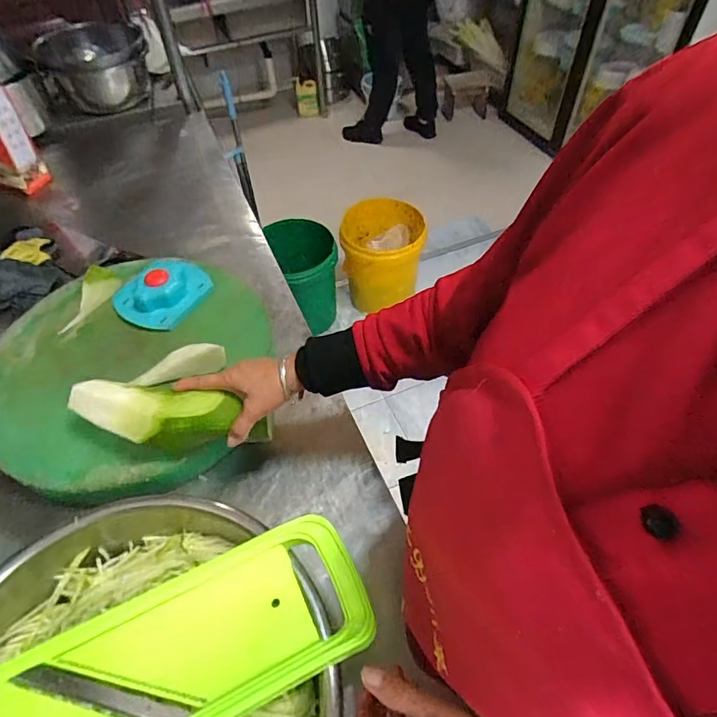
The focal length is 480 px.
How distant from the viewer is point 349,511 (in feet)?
2.023

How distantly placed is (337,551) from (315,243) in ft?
4.213

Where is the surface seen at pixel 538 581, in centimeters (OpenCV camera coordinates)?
(7.6, 9.4, 20.6)

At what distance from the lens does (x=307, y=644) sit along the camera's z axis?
39.3cm

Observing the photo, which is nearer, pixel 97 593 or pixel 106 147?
pixel 97 593

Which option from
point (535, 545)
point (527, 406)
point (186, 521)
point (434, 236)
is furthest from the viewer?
point (434, 236)

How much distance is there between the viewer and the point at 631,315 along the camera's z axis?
0.204 meters

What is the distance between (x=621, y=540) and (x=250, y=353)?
647mm

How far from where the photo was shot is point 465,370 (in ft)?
0.911

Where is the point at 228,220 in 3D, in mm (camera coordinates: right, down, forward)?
(-266, -282, 991)

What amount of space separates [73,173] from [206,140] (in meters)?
0.316

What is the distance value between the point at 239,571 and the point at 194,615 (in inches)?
1.90

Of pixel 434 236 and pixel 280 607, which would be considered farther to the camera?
pixel 434 236

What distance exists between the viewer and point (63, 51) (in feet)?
4.059

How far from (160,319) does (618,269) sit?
67.7 centimetres

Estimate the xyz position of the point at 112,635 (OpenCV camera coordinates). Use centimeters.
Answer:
(-20.6, 23.2, 40.7)

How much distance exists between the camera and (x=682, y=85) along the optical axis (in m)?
0.224

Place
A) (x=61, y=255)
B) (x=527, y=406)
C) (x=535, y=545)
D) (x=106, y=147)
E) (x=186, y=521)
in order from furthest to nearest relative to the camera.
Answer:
1. (x=106, y=147)
2. (x=61, y=255)
3. (x=186, y=521)
4. (x=527, y=406)
5. (x=535, y=545)

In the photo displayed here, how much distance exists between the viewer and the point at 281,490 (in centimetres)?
63.7

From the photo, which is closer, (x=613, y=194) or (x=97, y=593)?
(x=613, y=194)

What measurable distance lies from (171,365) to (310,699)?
1.447ft

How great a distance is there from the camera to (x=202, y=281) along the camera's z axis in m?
0.791

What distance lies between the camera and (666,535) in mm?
183
